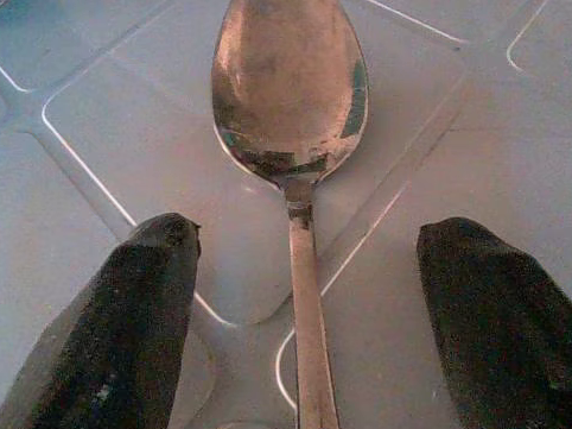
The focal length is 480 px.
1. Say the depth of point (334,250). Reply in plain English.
Point (334,250) sits about 10.9 cm away.
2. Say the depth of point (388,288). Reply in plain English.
Point (388,288) sits about 10.3 cm away.
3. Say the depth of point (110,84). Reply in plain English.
Point (110,84) sits about 14.4 cm away.
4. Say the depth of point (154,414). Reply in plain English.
Point (154,414) sits about 7.4 cm away.
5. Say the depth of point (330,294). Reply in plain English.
Point (330,294) sits about 10.3 cm away.
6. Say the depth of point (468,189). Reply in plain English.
Point (468,189) sits about 11.6 cm away.
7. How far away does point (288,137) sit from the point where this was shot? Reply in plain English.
12.0 cm or so.
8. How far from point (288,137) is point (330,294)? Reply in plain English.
About 4.1 cm, straight-line.
